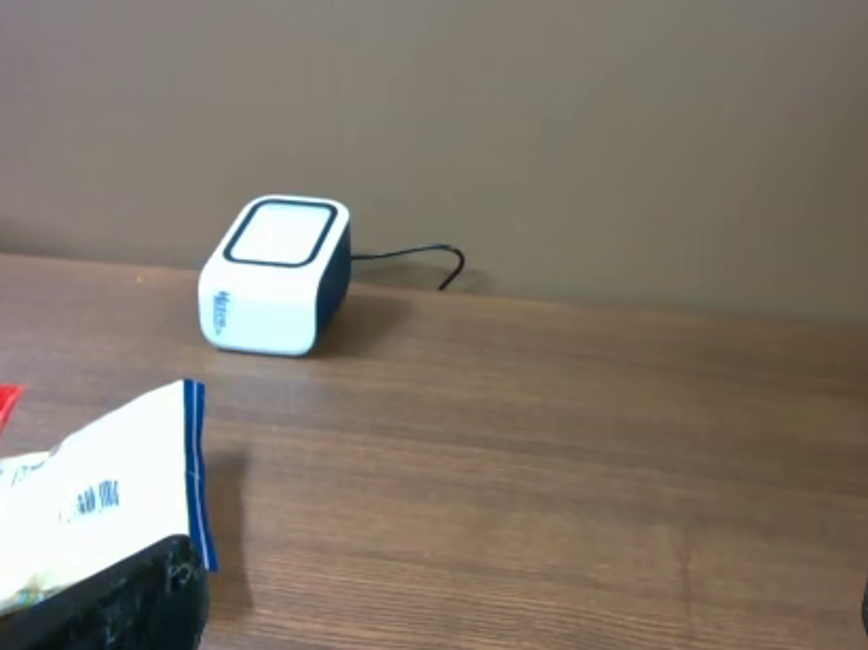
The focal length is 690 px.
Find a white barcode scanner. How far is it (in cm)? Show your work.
Location: (277, 269)
Edges: (204, 268), (349, 280)
Size in the image = √((349 − 204)² + (280 − 268)²) = 145 px
Physical size ≈ 10.6 cm
Distance from the camera = focal length × physical size / size in the image = 690 × 10.6 / 145 = 50.4 cm
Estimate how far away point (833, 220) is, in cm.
58.7
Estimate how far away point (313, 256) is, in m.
0.51
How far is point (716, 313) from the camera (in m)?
0.63
